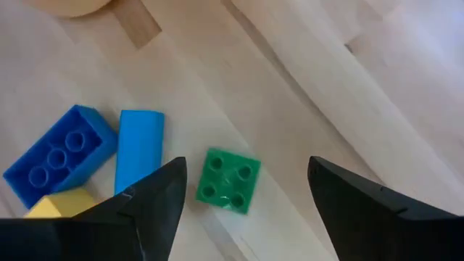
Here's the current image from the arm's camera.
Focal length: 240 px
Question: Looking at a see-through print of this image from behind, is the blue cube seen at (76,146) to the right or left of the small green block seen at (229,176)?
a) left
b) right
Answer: b

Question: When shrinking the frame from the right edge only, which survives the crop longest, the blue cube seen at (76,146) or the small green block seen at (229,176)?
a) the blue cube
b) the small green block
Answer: a

